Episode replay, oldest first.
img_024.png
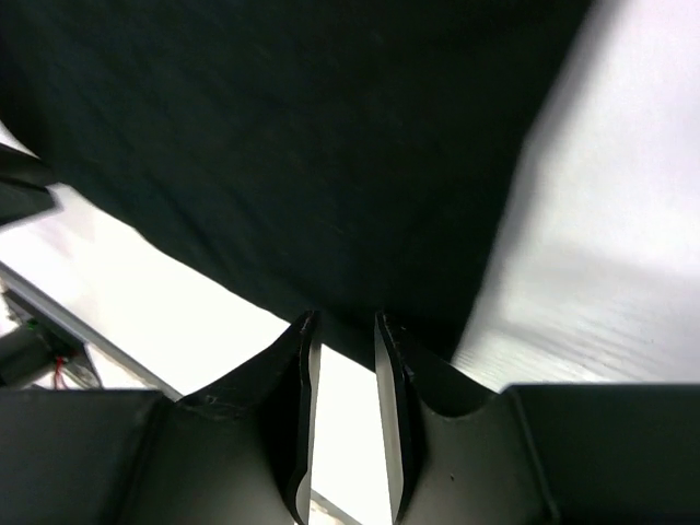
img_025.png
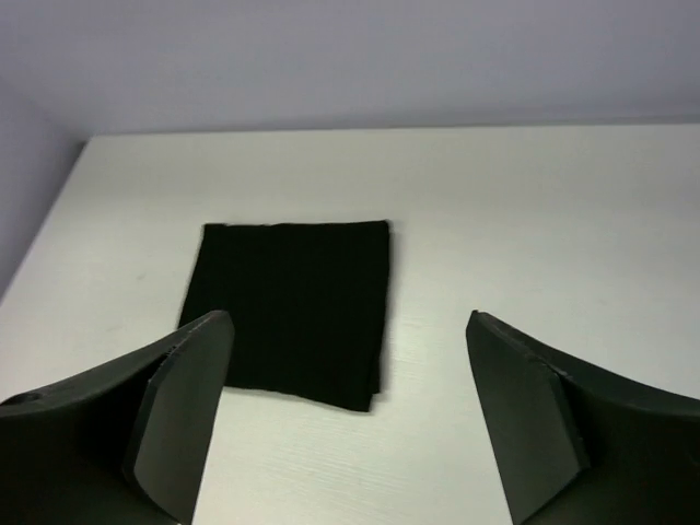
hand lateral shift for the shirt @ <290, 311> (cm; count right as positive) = -7.5
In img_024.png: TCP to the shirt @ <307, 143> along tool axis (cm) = 4.2
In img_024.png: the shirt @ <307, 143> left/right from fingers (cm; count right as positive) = -1.3
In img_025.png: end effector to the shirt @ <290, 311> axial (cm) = 23.8
